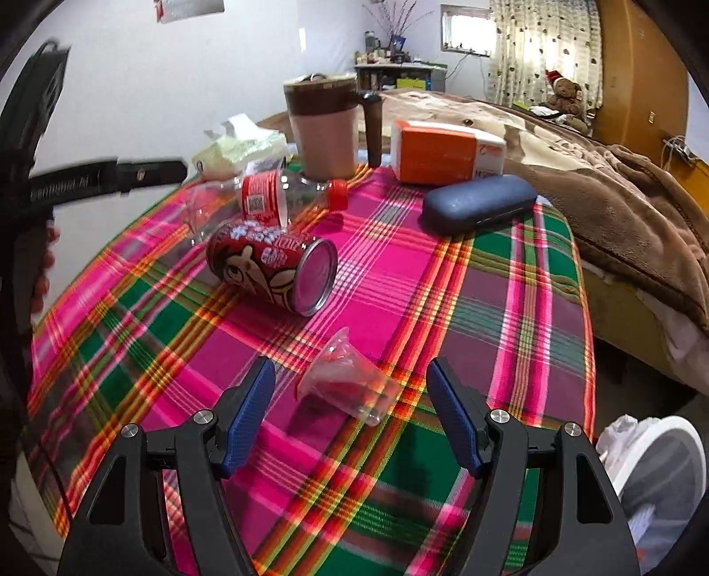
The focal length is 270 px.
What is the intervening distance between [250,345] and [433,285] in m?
0.133

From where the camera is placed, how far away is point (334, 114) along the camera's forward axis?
248 millimetres

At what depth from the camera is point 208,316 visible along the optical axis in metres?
0.186

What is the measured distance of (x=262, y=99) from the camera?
50.33 inches

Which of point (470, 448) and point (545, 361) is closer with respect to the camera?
point (470, 448)

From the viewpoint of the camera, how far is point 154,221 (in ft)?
0.997

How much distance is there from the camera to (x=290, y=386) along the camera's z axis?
0.148m

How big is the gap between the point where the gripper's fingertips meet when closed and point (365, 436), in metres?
0.037

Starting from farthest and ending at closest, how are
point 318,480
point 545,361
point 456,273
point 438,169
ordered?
point 438,169 → point 456,273 → point 545,361 → point 318,480

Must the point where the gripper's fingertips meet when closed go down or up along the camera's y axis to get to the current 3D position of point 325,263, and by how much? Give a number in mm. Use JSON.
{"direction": "up", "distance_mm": 56}

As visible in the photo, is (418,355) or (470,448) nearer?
(470,448)

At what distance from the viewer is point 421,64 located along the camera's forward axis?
64.27 inches

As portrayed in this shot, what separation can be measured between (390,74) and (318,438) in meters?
2.642

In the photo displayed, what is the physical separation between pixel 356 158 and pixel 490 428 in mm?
325

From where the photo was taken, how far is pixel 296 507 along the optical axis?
0.332 feet

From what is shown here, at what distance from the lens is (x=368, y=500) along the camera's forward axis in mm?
103

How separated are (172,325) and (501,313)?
0.803 feet

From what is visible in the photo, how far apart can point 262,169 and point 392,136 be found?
0.154 metres

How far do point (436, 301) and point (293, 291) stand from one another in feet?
0.311

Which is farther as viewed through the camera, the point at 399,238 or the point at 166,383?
the point at 399,238

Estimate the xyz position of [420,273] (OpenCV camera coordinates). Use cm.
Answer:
(5.5, -1.5, 20.0)

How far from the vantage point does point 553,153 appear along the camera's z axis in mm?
510

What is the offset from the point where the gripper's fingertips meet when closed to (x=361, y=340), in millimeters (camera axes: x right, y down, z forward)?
(8, -8, 35)

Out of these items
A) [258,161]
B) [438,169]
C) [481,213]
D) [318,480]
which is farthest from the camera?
[258,161]

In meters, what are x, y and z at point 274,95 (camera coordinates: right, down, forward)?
(-0.455, -1.249, 1.338)

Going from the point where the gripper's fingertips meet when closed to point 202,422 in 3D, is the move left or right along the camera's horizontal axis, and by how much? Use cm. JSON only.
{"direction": "left", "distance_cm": 4.7}

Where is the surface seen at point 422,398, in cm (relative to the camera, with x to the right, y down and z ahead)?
(4.1, 5.6, 13.6)
